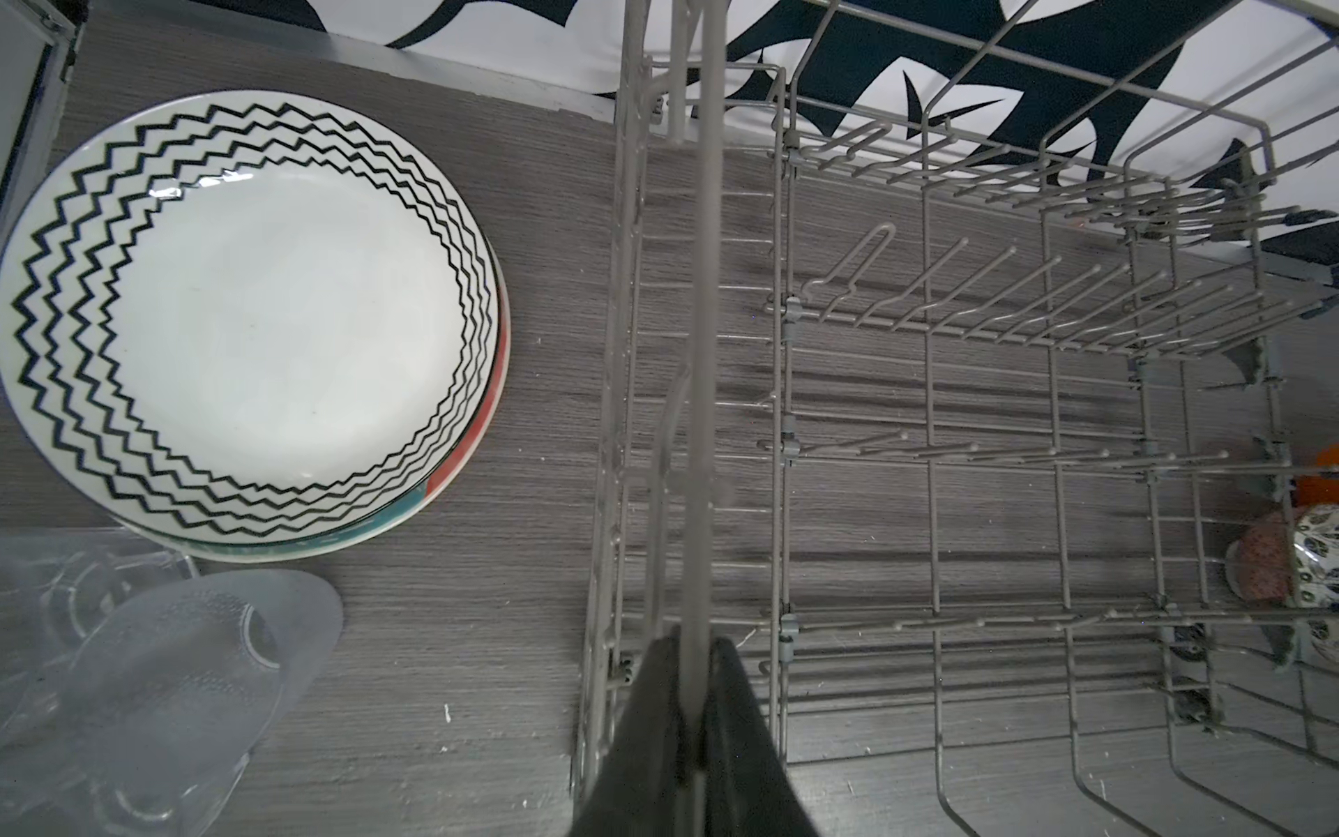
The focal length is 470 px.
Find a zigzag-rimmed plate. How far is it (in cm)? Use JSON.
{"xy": [253, 306], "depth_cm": 25.1}
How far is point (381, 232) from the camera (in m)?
0.261
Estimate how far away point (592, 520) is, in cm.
30.0
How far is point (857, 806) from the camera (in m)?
0.310
